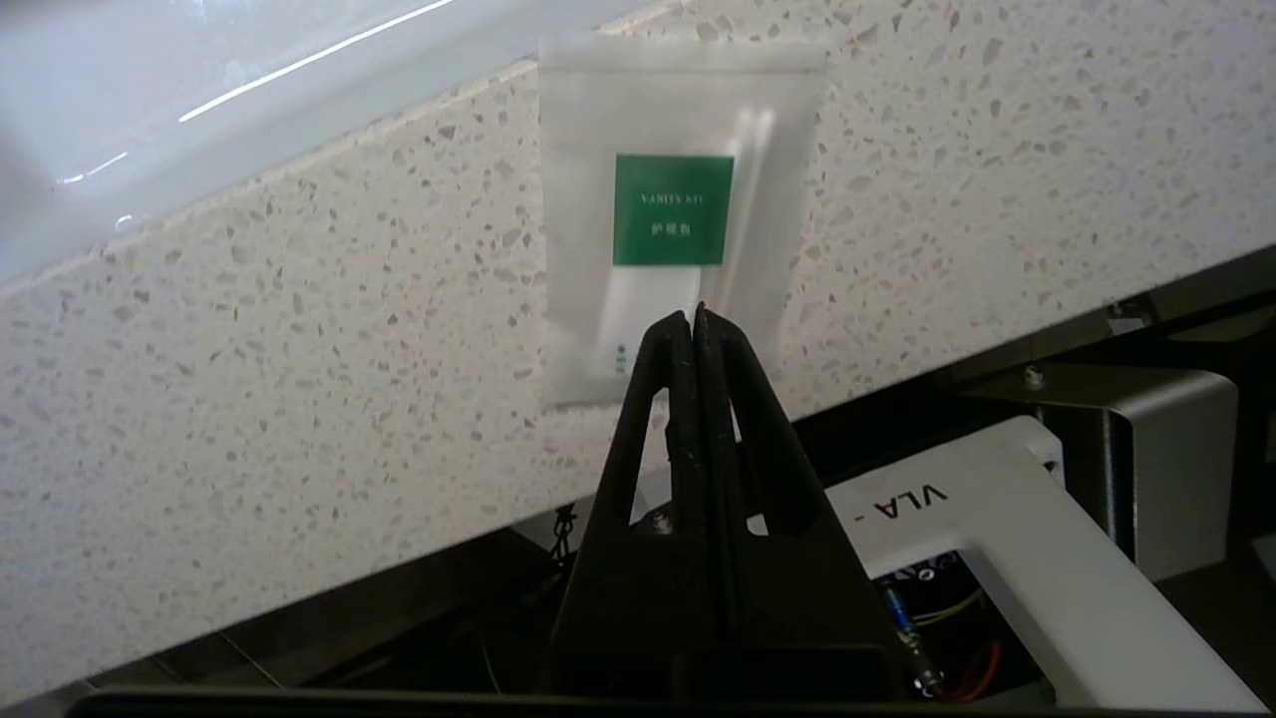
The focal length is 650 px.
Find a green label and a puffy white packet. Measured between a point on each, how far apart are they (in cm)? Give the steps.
Green label: at (671, 185), depth ≈ 16.3 cm
Puffy white packet: at (675, 116), depth ≈ 15.6 cm
Gap across the image ≈ 1.5 cm
Depth gap = 16.3 - 15.6 = 0.7 cm
Distance = sqrt(gap across the image^2 + depth gap^2) = sqrt(1.5^2 + 0.7^2) = 1.7 cm
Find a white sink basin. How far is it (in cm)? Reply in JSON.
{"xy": [170, 93], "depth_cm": 25.6}
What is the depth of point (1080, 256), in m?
0.190
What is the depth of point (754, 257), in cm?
17.8
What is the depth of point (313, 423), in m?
0.191
